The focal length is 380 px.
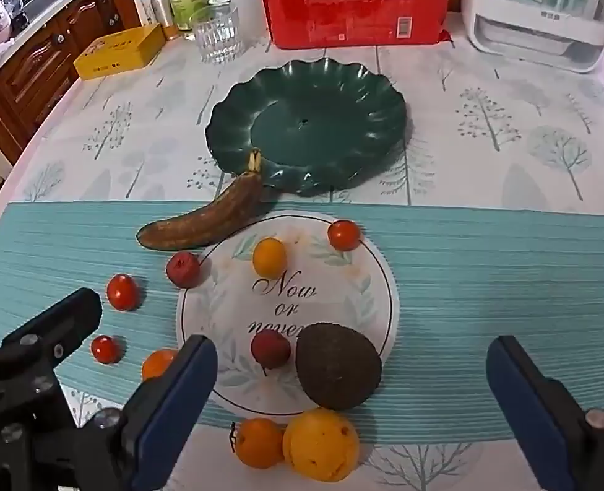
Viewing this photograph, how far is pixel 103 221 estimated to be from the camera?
423 millimetres

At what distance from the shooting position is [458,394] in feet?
0.89

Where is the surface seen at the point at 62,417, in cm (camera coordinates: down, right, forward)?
(4.7, -6.8, 8.2)

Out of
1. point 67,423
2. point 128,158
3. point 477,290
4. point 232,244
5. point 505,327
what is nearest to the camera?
point 67,423

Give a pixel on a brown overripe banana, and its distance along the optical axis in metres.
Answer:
(202, 220), 0.359 metres

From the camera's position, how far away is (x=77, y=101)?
0.60 m

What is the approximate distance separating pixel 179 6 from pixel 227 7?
0.316 ft

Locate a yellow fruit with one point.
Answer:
(321, 444)

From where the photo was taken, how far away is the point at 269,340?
29.3 centimetres

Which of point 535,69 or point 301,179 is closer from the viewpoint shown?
point 301,179

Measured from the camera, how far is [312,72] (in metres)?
0.49

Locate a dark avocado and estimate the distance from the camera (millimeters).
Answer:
(338,366), 251 millimeters

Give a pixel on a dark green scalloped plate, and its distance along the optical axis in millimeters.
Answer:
(351, 106), 454 millimeters

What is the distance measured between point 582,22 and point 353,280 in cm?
52.5

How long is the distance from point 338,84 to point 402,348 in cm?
35.4

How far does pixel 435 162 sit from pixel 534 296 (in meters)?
0.19

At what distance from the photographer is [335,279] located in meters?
0.34

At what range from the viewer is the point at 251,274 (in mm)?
357

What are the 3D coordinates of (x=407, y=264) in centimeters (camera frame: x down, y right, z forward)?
(1.8, 9.7, 34.0)

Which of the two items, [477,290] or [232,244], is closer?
[477,290]

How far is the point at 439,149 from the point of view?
0.41 meters
